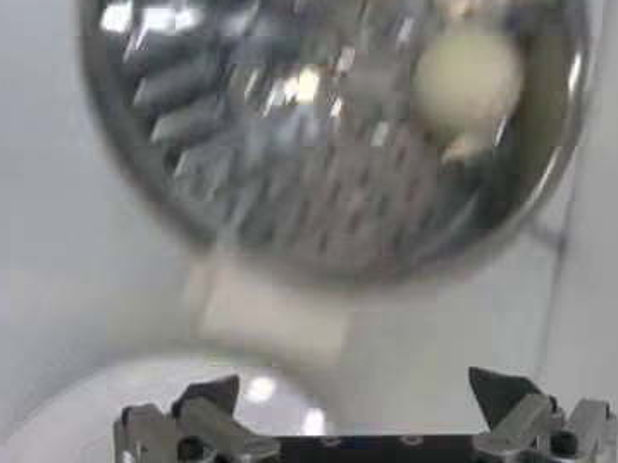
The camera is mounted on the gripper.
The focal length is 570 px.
Straight-line distance, the baozi located at x=469, y=74 to the steamer located at x=173, y=185: 20.1 cm.
Straight-line distance, the point at x=599, y=136 to the point at x=248, y=143: 41.0 cm.
Straight-line distance, the point at x=548, y=246 to the point at x=250, y=195: 36.6 cm.
Straight-line distance, the point at x=405, y=382 to the point at x=594, y=420: 37.7 cm.
The estimated depth of the steamer located at x=173, y=185 from the camera is 33.2 cm.
